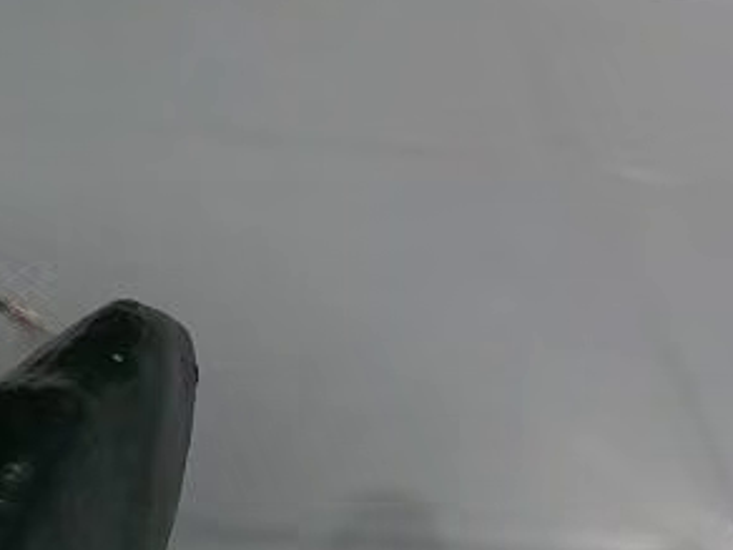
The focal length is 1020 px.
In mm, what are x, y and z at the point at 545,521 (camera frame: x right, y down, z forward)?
(30, 41, 168)

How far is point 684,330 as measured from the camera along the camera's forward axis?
20.7 cm

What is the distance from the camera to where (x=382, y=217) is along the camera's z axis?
0.226 meters

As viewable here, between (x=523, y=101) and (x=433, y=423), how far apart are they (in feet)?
0.384

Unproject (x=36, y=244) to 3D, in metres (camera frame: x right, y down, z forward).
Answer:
(-0.063, -0.006, 0.206)

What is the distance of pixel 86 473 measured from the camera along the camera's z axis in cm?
7.4

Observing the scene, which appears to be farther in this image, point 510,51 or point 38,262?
point 510,51

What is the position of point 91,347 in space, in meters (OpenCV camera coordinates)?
(-0.023, 0.006, 0.089)

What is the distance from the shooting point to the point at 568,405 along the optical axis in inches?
7.40

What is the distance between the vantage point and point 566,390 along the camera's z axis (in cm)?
19.1

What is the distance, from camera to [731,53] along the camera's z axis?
305 mm

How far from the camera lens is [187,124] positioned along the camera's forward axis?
0.805ft

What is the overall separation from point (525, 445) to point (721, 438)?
0.038m

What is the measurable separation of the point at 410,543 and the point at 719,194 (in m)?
0.131

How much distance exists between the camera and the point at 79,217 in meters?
0.215

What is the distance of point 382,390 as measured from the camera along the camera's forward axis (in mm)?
186

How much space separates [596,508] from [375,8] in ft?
0.584

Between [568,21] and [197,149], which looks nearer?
[197,149]

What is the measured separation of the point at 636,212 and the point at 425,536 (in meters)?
0.107

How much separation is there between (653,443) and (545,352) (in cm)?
2.8
